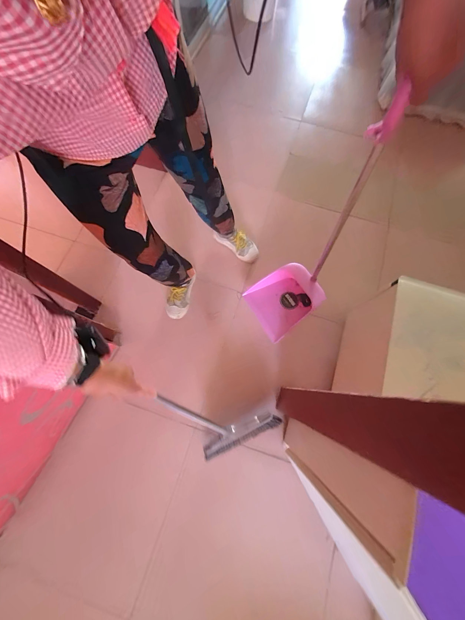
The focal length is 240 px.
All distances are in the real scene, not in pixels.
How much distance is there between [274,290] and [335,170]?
1119mm

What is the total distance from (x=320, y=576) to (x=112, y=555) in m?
0.866

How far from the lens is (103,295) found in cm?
115.6

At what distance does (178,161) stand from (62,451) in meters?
1.354

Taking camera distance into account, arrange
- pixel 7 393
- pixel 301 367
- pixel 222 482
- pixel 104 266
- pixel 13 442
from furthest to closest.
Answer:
pixel 104 266
pixel 301 367
pixel 222 482
pixel 13 442
pixel 7 393

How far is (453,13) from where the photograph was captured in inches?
10.56

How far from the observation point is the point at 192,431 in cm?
93.0

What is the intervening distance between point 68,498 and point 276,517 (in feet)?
3.009

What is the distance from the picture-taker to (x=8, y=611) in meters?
0.847

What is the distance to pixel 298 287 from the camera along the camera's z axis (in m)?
1.029

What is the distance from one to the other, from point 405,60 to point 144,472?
166.2 centimetres

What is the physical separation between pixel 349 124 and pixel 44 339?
1986 mm

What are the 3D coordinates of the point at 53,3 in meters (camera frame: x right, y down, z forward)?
(-0.092, -0.157, 0.122)

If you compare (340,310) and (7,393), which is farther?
(340,310)

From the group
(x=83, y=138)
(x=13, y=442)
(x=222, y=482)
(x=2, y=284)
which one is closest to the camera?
(x=2, y=284)

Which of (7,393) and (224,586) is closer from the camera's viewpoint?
(7,393)

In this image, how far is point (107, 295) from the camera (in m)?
1.170

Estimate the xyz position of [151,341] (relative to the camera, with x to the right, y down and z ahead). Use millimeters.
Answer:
(-403, 158, 1190)

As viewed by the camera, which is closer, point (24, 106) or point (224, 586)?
point (24, 106)

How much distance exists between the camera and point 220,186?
0.780 meters

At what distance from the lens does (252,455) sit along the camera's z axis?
36.46 inches

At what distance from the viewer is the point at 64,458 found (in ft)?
3.677

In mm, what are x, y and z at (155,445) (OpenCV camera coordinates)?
(-424, 746, 1312)
